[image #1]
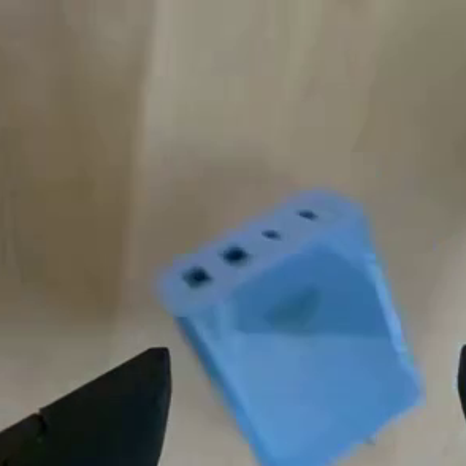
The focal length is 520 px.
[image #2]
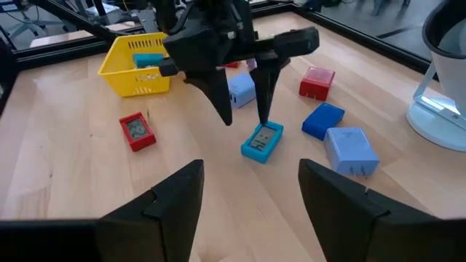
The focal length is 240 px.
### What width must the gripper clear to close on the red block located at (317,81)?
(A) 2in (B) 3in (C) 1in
A

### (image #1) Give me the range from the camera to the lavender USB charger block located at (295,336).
4in.

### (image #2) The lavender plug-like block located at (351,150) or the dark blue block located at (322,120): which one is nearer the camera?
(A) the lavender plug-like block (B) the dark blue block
A

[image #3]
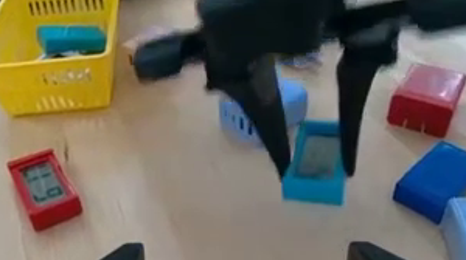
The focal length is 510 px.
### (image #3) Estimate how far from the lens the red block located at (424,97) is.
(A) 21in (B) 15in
B

